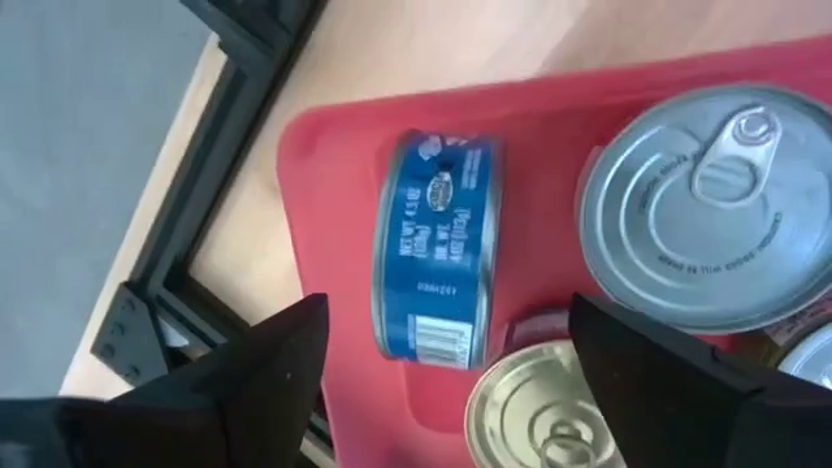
Input: The gripper must shift which way to line up with the silver pull-tab tin located at (x=703, y=207), left or right?
Output: Going by the photo, right.
Input: How much should the hand move in the plane at right angles to the fingers to point right at the gold-lidded tin located at (x=553, y=403)? I need it in inches.
Output: Move 1.7 inches to the right and 2.6 inches down to align with the gold-lidded tin located at (x=553, y=403).
Input: fingertips—the blue-labelled can located at (x=436, y=247) distance? I need it in inches.
Output: It's 0.9 inches.
Input: How far does the hand have to reach forward to get level with the gold-lidded tin located at (x=553, y=403)? I need it in inches.
Output: 1.6 inches forward.
Input: From the tips of the fingers, how far forward along the approach axis is the silver pull-tab tin located at (x=703, y=207)? I need it in inches.
Output: It's 1.9 inches.
